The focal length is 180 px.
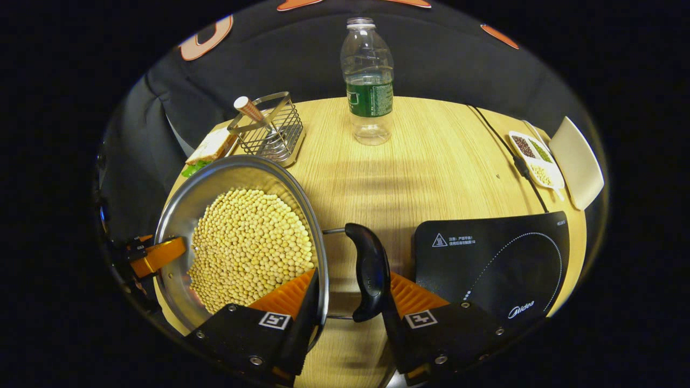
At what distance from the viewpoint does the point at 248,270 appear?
156 mm

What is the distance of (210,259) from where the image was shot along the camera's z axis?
161mm

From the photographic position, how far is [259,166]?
6.50 inches

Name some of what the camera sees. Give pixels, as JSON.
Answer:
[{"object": "black induction cooktop", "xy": [496, 258]}, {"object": "wooden counter", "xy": [431, 167]}]

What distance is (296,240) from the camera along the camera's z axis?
16.8 centimetres

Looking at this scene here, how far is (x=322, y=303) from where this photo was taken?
3.75 inches

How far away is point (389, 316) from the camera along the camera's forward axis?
0.257 ft

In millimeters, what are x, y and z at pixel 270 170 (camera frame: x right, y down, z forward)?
(-76, -31, 159)

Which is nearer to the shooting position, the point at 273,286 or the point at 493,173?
the point at 273,286

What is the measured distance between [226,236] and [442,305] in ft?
0.753

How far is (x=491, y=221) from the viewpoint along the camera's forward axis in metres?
0.173

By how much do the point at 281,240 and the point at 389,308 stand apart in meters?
0.133

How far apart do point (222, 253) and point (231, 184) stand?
0.340ft

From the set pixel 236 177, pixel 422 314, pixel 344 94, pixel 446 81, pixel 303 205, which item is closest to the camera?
pixel 422 314

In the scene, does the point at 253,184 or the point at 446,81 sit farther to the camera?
the point at 446,81

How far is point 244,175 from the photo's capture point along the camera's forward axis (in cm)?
18.2

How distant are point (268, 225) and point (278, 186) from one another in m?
0.052

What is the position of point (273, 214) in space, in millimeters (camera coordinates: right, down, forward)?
(-84, 22, 186)
